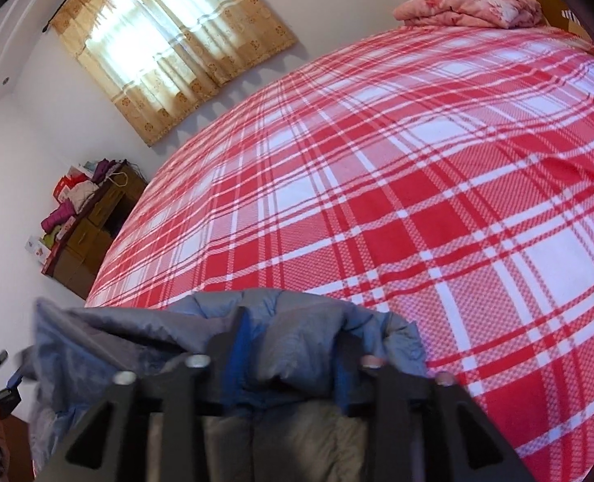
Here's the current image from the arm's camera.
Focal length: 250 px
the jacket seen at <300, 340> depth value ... 9.5 cm
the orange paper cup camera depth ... can't see any orange paper cup
